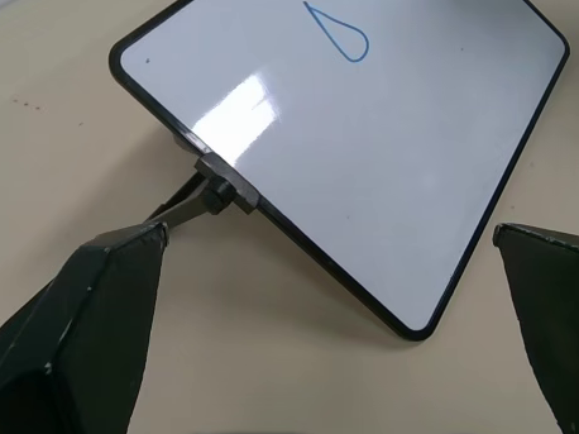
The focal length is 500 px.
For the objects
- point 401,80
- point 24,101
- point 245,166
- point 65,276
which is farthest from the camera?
point 24,101

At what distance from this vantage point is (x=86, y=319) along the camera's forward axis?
65 millimetres

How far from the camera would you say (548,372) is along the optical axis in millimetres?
84

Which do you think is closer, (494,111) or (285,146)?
(285,146)

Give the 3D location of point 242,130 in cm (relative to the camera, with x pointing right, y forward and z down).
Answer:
(-2.1, 22.4, -3.9)

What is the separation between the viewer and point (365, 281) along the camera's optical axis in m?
0.23

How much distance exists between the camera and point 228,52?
0.23m

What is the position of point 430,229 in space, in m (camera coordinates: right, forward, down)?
(0.072, 0.255, 0.006)

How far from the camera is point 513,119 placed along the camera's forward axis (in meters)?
0.31

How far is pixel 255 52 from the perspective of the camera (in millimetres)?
239

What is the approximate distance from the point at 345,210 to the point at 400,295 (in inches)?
1.86

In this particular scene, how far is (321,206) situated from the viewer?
0.23 metres

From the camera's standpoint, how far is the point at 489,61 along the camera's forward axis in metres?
0.32

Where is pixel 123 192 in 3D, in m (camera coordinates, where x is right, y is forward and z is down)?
(-0.108, 0.325, -0.016)

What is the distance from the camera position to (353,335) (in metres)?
0.24

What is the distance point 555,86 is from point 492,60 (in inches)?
2.37

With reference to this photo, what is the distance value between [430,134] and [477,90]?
5.8cm

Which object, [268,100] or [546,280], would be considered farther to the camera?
[268,100]

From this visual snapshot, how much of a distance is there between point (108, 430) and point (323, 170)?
0.587 ft

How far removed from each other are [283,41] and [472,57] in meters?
0.13

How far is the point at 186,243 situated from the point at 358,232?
4.14 inches

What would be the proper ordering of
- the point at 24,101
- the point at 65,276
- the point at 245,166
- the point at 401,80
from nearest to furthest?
the point at 65,276 → the point at 245,166 → the point at 401,80 → the point at 24,101
